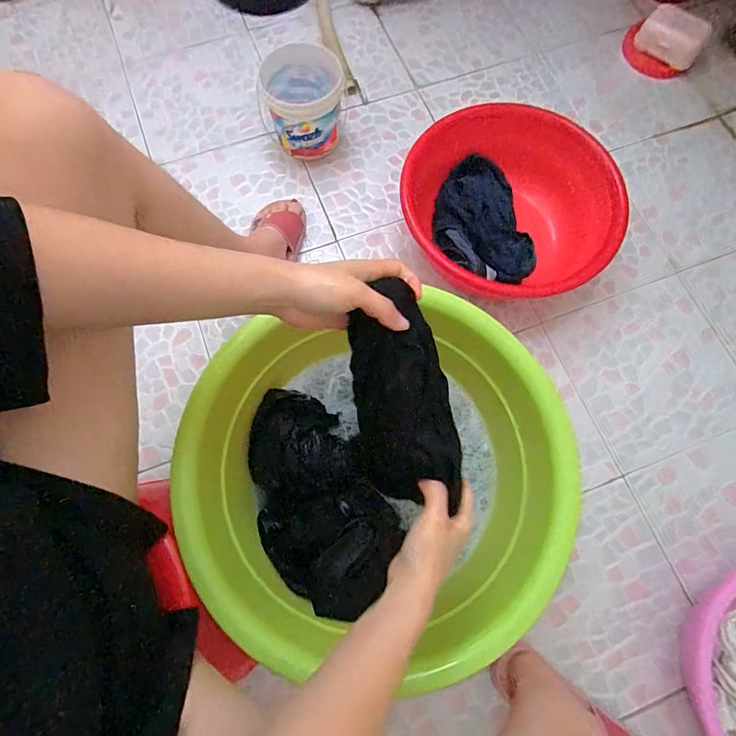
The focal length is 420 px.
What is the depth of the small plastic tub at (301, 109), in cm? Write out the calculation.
Edge pixels: (301, 42), (301, 159)
Physical span ≈ 22.9 cm
Span in pixels = 159 - 42 = 117 px
Depth = focal length · physical span / span in pixels = 420 · 22.9 / 117 = 82.2 cm
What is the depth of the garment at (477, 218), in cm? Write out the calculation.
Edge pixels: (483, 156), (484, 279)
Physical span ≈ 22.1 cm
Span in pixels = √((484 - 483)² + (279 - 156)²) = 123 px
Depth = focal length · physical span / span in pixels = 420 · 22.1 / 123 = 75.5 cm
